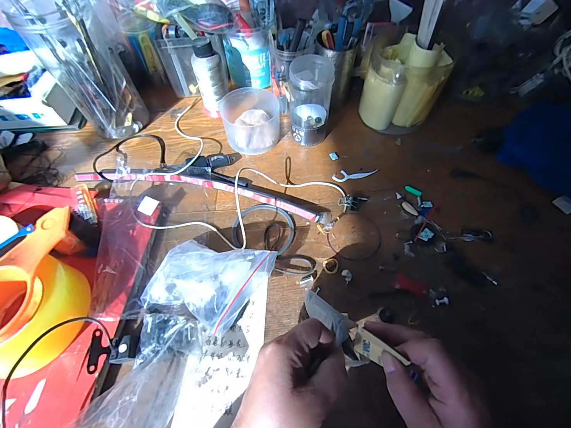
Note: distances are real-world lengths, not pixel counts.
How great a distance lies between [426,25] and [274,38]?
0.217 metres

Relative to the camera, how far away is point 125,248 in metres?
0.352

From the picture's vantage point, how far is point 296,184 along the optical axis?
438mm

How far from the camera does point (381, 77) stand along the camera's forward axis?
16.77 inches

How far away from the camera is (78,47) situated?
0.391 meters

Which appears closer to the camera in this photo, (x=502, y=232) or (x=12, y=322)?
(x=12, y=322)

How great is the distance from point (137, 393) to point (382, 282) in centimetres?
27.9

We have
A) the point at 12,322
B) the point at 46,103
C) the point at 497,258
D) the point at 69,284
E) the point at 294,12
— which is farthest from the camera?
the point at 294,12

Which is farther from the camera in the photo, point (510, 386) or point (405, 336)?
point (510, 386)

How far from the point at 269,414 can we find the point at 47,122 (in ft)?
1.949

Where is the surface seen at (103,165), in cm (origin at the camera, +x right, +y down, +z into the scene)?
(-30.2, -8.1, 45.9)

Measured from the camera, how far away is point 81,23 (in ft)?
1.234

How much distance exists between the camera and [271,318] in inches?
12.92

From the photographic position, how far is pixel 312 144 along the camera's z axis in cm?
47.5

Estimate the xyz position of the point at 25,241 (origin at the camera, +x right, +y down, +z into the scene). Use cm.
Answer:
(-28.3, 3.0, 30.2)

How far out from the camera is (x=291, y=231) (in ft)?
1.270

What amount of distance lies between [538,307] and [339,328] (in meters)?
0.266

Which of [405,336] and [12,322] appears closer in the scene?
[405,336]

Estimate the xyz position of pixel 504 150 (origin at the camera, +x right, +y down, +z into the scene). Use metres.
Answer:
(0.346, -0.100, 0.437)

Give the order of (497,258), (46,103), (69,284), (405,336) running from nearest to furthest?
(405,336)
(69,284)
(497,258)
(46,103)

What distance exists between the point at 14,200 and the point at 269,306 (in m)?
0.409

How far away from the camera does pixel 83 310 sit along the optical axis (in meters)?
0.308

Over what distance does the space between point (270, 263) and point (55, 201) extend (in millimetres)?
337
